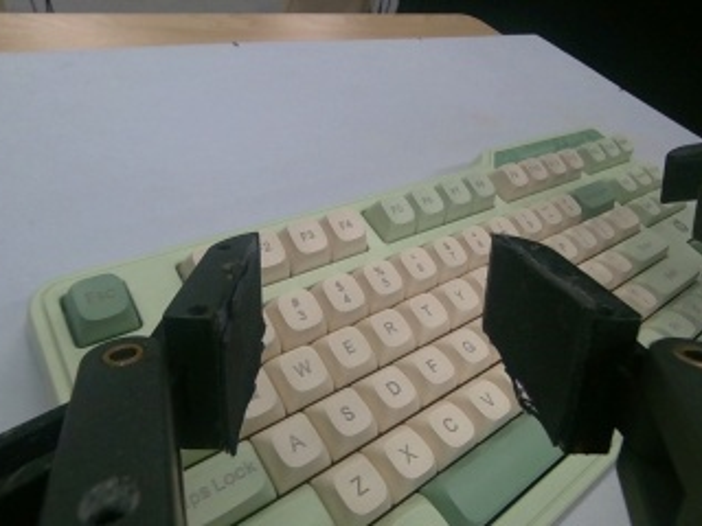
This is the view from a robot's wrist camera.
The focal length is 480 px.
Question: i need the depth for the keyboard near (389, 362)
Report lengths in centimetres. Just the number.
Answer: 16.8

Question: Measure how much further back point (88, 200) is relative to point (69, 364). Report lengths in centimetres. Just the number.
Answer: 8.2

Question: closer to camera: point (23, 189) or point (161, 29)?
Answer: point (23, 189)

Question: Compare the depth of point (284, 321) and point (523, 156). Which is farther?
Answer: point (523, 156)

